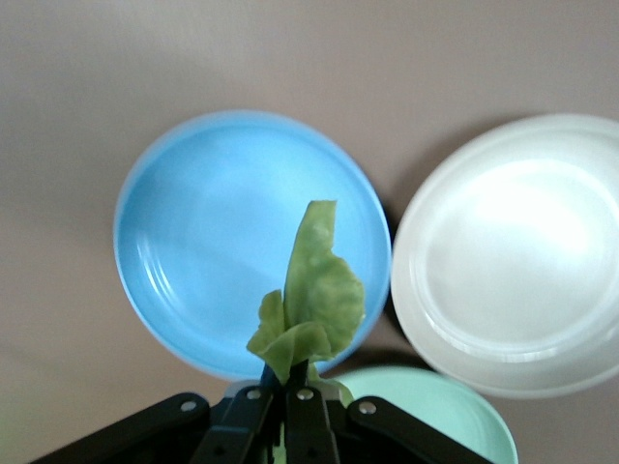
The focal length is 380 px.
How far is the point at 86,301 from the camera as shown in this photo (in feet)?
1.00

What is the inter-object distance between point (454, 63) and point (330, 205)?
0.16m

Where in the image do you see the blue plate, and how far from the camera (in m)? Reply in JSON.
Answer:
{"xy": [203, 241], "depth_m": 0.275}

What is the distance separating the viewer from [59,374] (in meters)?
0.33

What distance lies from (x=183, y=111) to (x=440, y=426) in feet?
1.01

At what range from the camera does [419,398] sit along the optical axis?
29.0 cm

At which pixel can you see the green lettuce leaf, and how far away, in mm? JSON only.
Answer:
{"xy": [315, 287], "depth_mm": 147}

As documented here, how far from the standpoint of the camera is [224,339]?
0.30 m

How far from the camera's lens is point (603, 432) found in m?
0.30

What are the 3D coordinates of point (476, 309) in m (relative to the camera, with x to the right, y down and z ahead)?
(0.119, 0.054, 0.272)

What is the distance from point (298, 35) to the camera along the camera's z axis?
0.794 feet

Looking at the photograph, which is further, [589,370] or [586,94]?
[589,370]

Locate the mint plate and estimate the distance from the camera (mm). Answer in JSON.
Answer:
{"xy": [439, 412], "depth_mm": 291}

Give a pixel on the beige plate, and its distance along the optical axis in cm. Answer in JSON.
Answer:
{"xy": [503, 261], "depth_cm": 26.2}

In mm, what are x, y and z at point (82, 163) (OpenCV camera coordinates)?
(-169, -53, 274)

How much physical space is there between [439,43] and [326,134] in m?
0.09

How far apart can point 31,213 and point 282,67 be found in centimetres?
22.3

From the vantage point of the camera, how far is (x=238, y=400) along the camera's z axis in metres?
0.12

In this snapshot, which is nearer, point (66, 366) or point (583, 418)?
point (583, 418)

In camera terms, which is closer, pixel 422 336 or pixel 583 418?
pixel 422 336

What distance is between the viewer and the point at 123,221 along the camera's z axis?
0.854 feet
